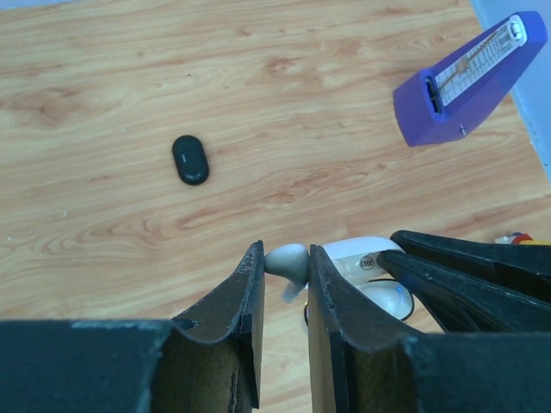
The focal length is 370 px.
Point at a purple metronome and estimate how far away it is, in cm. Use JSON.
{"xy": [450, 95], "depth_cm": 47.1}
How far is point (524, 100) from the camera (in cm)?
64.6
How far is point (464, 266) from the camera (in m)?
0.156
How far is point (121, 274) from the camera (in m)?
0.440
